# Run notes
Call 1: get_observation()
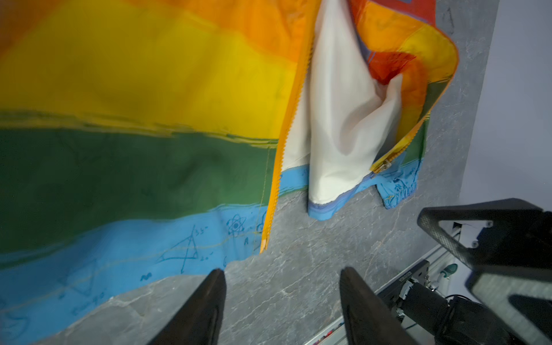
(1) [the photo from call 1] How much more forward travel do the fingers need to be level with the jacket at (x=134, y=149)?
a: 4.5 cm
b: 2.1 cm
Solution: a
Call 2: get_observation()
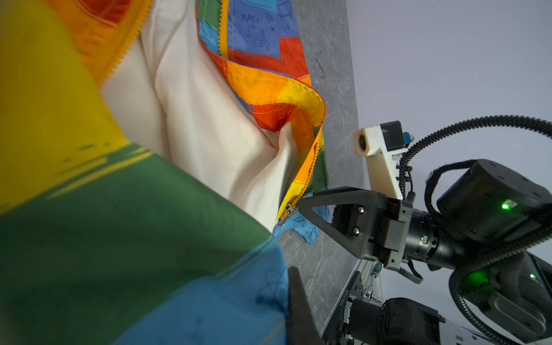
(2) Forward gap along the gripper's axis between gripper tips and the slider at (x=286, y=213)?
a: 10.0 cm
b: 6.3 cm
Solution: a
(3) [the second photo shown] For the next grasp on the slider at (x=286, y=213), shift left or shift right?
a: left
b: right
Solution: b
